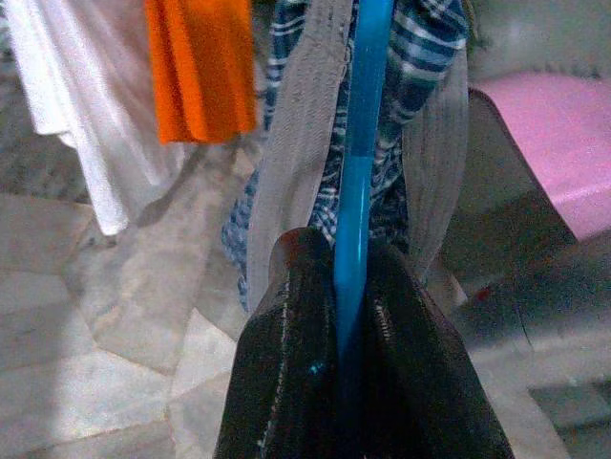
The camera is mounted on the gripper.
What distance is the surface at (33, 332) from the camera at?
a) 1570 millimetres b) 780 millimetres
b
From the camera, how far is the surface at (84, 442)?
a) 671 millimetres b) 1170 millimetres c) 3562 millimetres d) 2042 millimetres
a
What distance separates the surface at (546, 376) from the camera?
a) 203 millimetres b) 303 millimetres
b
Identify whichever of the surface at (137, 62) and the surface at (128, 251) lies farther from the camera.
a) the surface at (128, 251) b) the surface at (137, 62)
a
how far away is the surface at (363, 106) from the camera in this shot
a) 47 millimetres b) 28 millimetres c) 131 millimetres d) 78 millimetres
d
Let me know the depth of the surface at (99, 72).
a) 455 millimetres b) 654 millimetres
b
